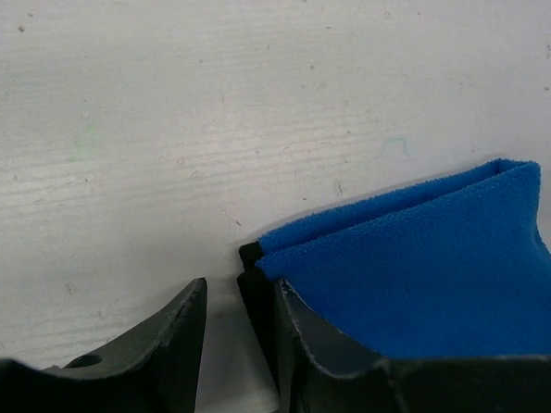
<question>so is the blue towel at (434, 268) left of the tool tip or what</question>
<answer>No.</answer>
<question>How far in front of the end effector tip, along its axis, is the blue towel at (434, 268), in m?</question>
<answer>Along the gripper's pointing direction, the blue towel at (434, 268) lies ahead of the fingertips by 0.009 m.</answer>
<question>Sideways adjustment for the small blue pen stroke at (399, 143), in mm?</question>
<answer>Lining my fingers up with the small blue pen stroke at (399, 143) takes a sideways move of 76 mm right.</answer>
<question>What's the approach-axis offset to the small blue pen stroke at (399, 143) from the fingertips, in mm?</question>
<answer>In the gripper's forward direction, the gap from the tips to the small blue pen stroke at (399, 143) measures 64 mm.</answer>
